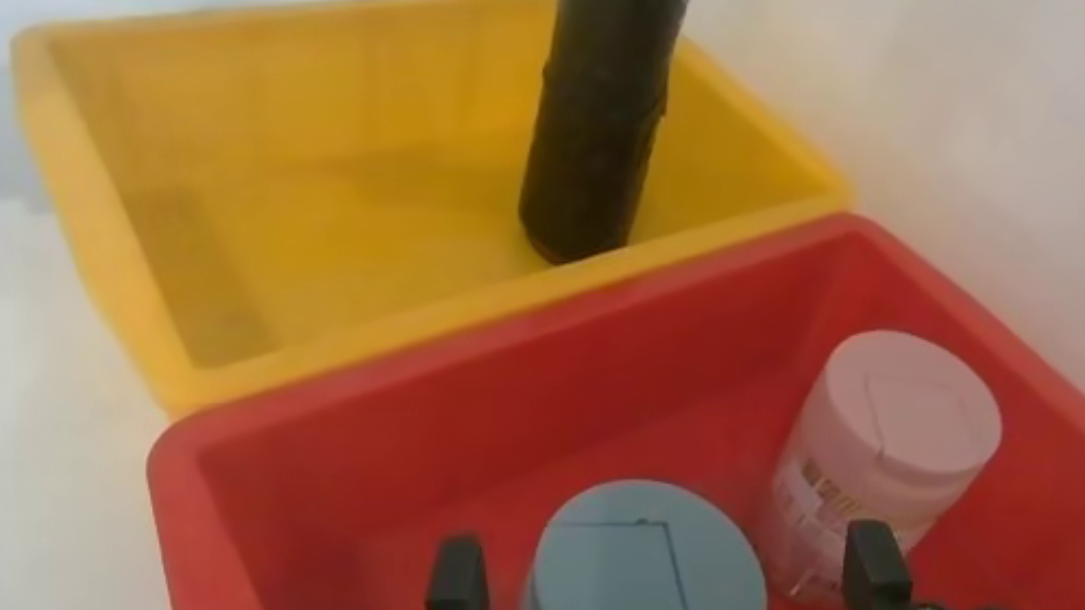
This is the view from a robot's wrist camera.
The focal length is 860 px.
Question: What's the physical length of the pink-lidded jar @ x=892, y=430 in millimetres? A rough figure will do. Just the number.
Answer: 85

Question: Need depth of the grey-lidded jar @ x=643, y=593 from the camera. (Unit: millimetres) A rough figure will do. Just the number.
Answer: 172

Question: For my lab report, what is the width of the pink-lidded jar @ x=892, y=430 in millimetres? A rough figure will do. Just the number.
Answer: 46

